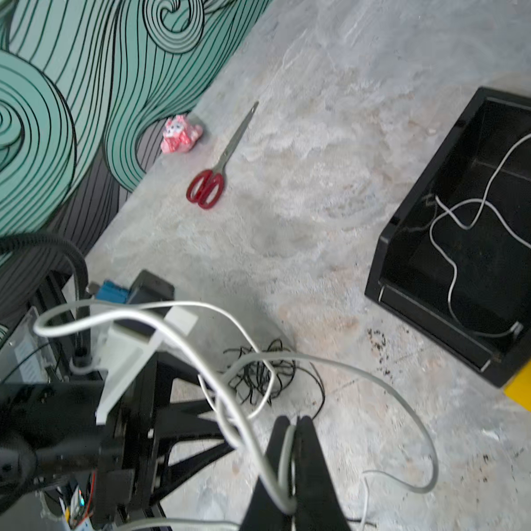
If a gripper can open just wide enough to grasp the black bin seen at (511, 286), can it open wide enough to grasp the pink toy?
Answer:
yes
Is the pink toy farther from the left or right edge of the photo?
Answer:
right
